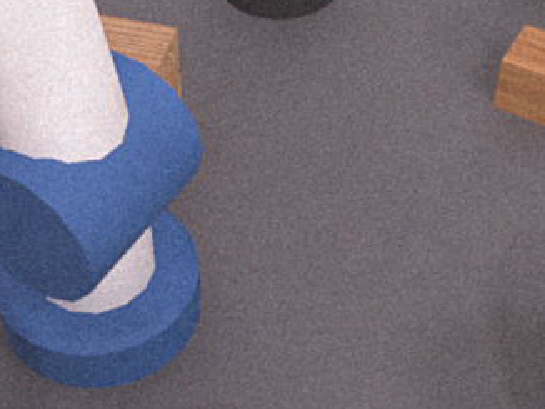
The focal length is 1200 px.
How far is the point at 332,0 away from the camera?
2.431 ft

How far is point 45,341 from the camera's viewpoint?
532 millimetres

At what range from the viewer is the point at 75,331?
1.750 feet

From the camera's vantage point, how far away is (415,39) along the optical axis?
71.8 cm

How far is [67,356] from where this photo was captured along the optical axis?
1.745 ft
